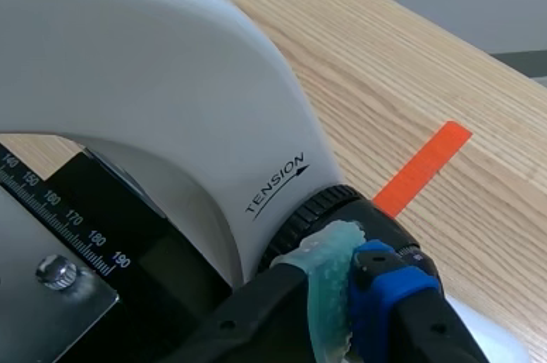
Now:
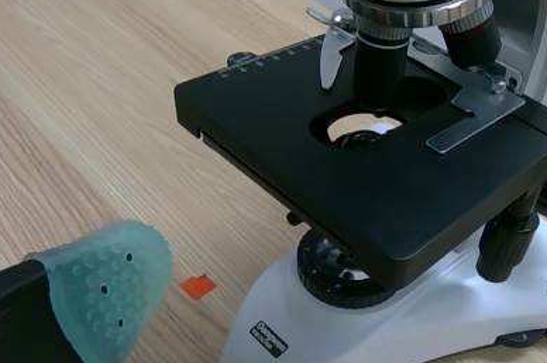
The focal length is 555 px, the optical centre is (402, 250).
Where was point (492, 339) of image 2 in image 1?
out of view
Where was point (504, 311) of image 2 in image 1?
out of view
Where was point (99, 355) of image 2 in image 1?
on the gripper
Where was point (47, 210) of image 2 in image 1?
out of view
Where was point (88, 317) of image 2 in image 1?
on the gripper
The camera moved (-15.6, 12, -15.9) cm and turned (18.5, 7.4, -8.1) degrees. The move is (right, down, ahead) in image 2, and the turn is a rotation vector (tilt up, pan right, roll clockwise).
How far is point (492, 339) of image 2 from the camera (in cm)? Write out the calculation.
Same point in image 1: out of view, so can't triangulate
Estimated depth ≈ 38.8 cm
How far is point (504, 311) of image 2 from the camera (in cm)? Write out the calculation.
Same point in image 1: out of view, so can't triangulate
Estimated depth ≈ 36.9 cm
